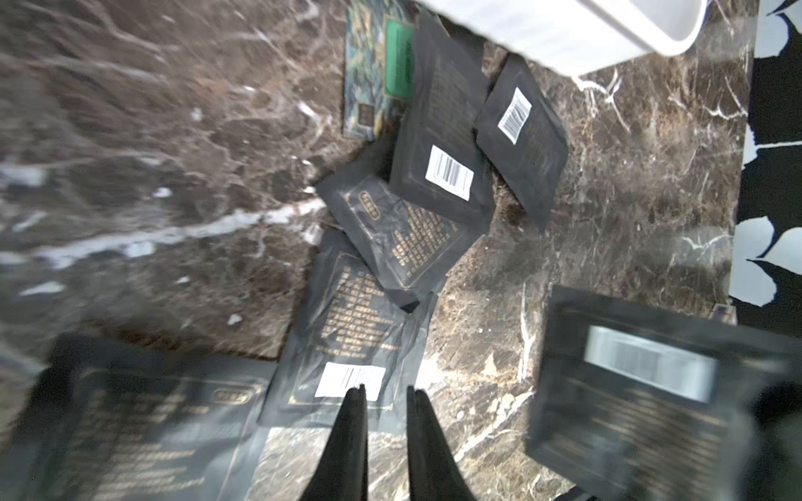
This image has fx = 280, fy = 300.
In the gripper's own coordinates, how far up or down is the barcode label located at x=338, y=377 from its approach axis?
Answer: 3.2 centimeters down
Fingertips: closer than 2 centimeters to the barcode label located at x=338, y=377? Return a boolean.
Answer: false
